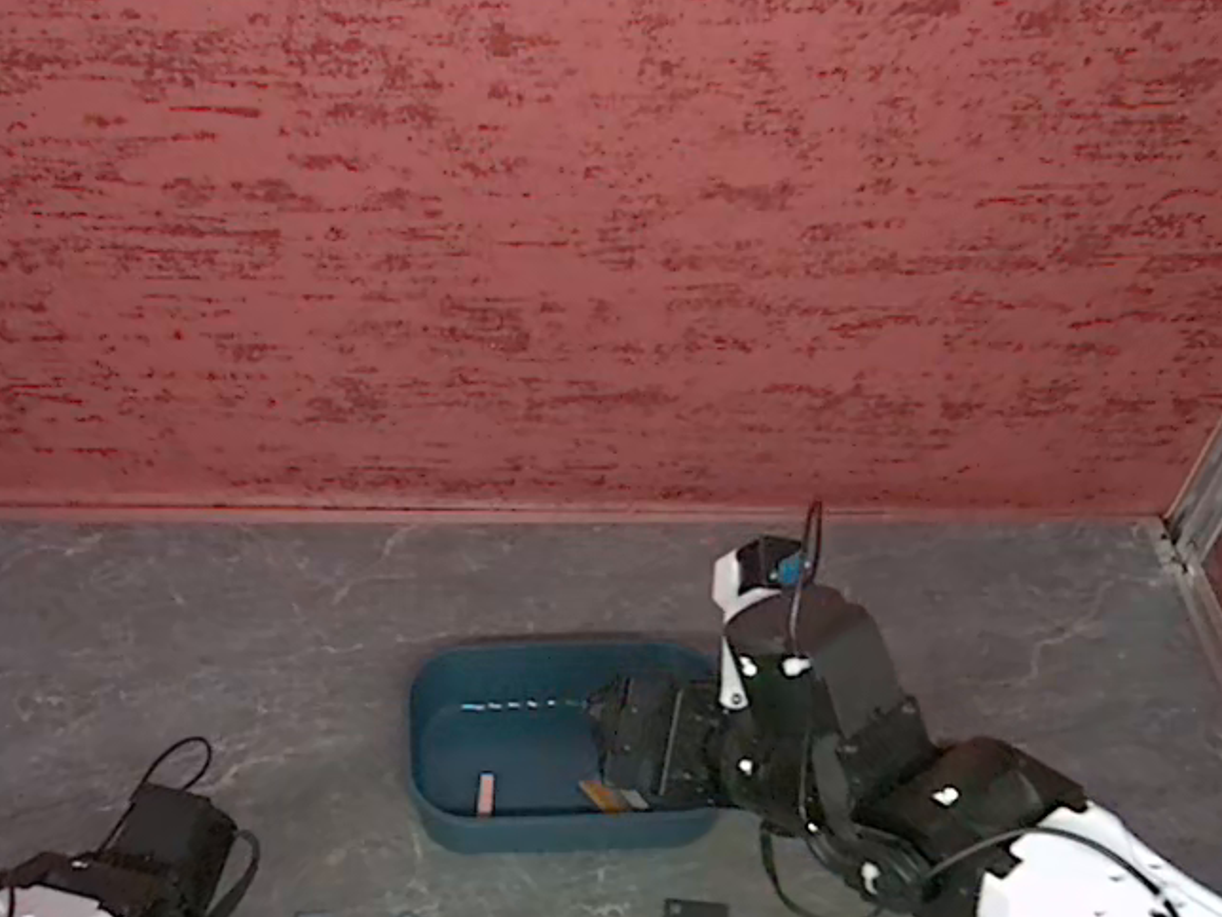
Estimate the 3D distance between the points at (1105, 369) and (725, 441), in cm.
31.3
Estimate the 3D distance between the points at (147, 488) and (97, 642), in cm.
17.1
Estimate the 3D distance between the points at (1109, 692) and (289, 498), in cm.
72.2
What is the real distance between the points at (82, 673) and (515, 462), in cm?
41.2
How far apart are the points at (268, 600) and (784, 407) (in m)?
0.470
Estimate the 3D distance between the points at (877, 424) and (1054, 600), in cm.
21.6
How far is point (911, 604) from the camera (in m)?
1.171
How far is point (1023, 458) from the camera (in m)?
1.209
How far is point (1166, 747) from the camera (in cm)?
108.6
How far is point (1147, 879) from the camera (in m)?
0.528
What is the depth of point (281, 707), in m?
1.103
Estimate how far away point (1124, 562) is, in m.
1.215
